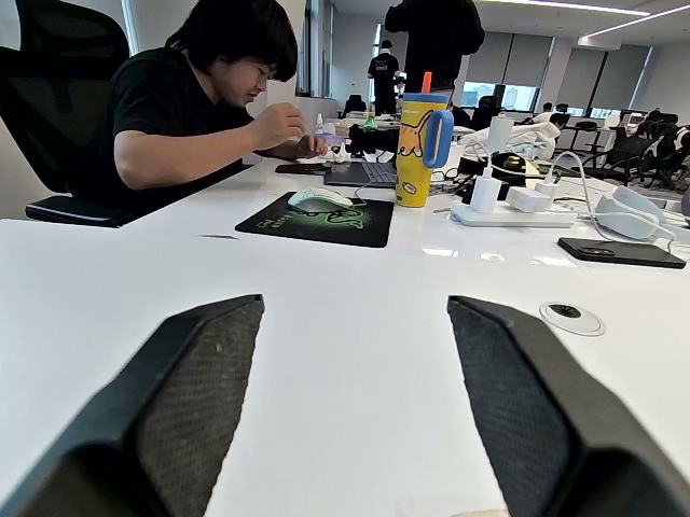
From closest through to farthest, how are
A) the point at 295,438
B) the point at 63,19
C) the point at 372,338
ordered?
1. the point at 295,438
2. the point at 372,338
3. the point at 63,19

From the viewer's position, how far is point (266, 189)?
0.765 metres

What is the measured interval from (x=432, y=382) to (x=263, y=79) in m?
0.872

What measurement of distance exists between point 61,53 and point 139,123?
541 millimetres

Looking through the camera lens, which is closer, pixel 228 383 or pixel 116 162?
pixel 228 383

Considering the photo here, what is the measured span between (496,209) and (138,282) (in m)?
0.579

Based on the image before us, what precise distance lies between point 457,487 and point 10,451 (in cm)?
24.7

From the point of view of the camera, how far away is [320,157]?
1143 millimetres

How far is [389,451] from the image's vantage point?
19.4cm

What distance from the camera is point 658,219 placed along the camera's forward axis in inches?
22.06

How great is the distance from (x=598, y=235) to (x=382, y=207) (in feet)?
1.317

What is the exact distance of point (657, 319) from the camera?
0.346m

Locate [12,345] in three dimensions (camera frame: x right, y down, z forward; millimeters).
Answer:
(-261, 48, 248)

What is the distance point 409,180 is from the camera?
0.677 meters

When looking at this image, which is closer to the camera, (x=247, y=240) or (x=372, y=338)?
(x=372, y=338)

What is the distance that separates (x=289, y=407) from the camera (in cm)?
21.8

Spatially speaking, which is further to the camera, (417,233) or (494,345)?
(417,233)

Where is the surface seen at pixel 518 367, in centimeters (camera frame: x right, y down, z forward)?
(3.2, 1.6, 6.3)

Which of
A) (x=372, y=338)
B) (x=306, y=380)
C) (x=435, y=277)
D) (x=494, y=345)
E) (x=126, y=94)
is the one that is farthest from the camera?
(x=126, y=94)

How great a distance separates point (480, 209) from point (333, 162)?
0.644 m

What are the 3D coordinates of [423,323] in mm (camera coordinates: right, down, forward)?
(69, 39, 314)

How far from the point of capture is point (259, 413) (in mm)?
213

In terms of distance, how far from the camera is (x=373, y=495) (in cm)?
17.2
